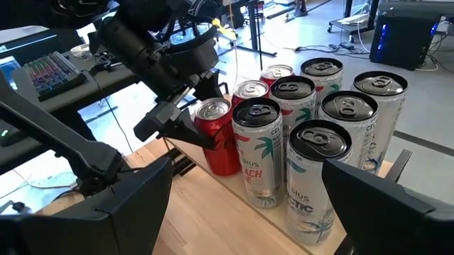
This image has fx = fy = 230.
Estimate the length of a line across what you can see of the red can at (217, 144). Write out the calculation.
True span ≈ 12.9 cm
Opposite edges: (210, 99), (222, 176)
Span in pixels = √((222 − 210)² + (176 − 99)²) = 78 px
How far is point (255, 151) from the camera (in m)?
0.256
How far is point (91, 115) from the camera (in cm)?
270.4
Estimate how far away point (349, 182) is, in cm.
8.7
